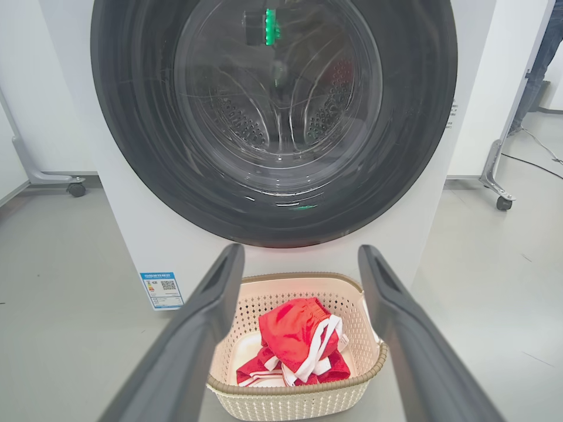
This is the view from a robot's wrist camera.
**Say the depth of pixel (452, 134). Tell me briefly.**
Somewhere near 44.4cm.

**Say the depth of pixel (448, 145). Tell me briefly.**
Somewhere near 45.2cm.

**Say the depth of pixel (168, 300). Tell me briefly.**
Somewhere near 61.8cm.

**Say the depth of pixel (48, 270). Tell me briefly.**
Somewhere near 80.6cm.

